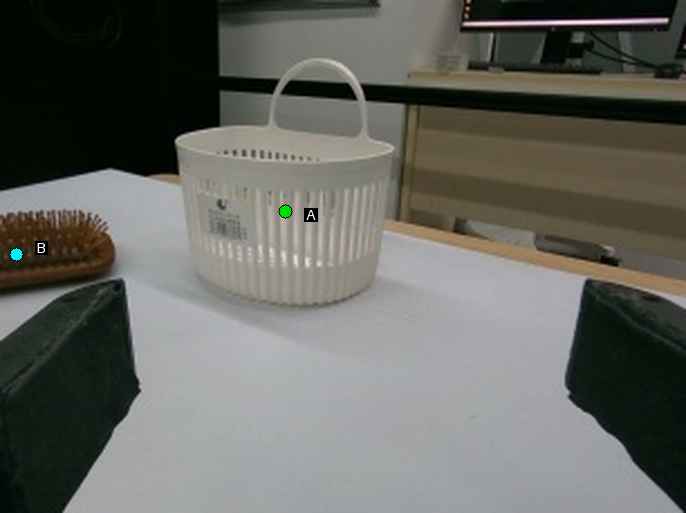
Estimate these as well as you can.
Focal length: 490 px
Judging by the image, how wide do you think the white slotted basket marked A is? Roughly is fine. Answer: I'd estimate 141 mm.
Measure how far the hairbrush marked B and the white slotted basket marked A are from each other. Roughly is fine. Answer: Looks like 191 mm.
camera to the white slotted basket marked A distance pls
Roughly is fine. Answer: Estimated at 299 mm.
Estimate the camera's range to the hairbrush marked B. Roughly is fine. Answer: Somewhere near 333 mm.
